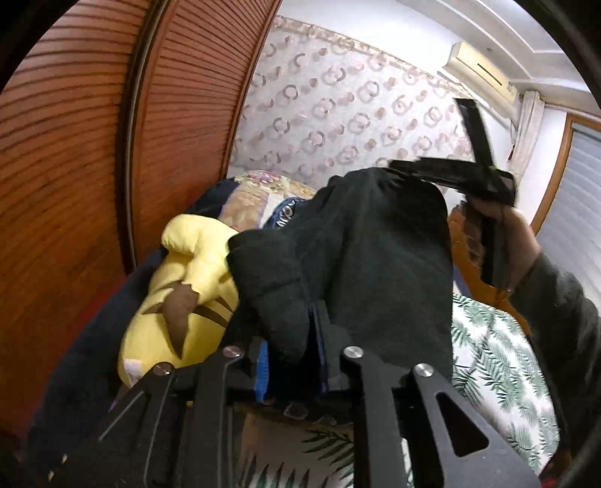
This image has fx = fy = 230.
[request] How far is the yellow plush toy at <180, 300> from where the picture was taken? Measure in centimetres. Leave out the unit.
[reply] 27.8
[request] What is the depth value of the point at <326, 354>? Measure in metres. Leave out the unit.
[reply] 0.080
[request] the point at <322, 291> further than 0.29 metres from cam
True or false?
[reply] false
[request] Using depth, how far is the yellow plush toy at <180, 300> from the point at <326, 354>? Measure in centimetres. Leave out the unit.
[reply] 25.7
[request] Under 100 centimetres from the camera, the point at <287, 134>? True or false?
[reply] false
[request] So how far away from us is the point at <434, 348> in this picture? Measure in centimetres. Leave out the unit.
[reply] 12.5
